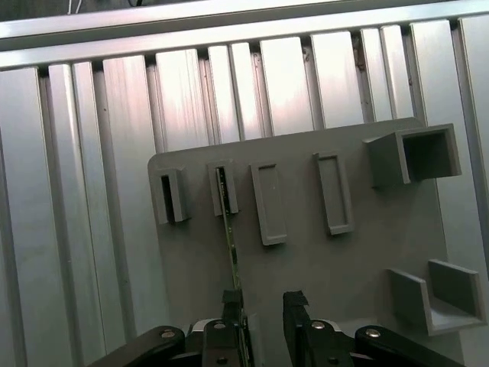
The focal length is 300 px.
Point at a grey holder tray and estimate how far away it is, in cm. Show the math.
Location: (299, 187)
Endpoints: (160, 248), (443, 238)
Span in pixels = √((443 - 160)² + (248 - 238)²) = 283 px
Actual span ≈ 20.7 cm
Depth = focal length · actual span / span in pixels = 300 · 20.7 / 283 = 21.9 cm
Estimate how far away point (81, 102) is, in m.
0.223
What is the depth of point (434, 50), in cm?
23.3
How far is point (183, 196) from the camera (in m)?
0.207
